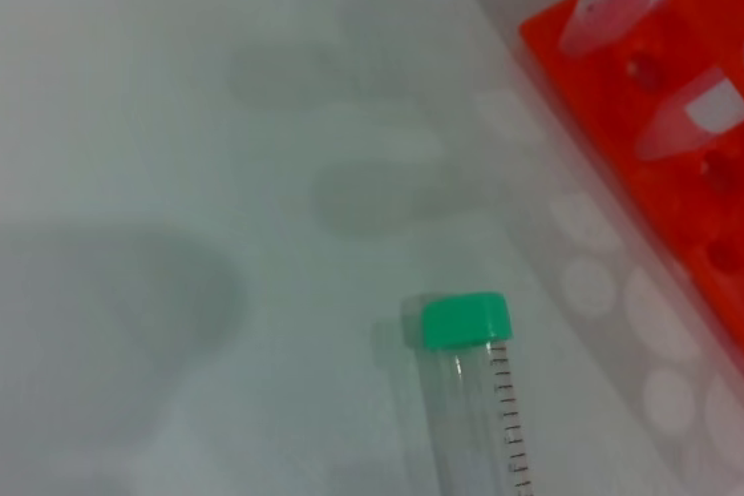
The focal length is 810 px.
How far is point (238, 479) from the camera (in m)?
0.176
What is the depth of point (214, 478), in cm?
17.5
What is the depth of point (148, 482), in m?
0.170
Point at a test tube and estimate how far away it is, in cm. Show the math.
Position in the image: (464, 362)
Endpoints: (433, 447), (521, 433)
Size in the image = √((521 − 433)² + (447 − 433)²) = 89 px
Real size ≈ 2.1 cm
Depth = focal length × real size ÷ size in the image = 810 × 2.1 ÷ 89 = 19.1 cm
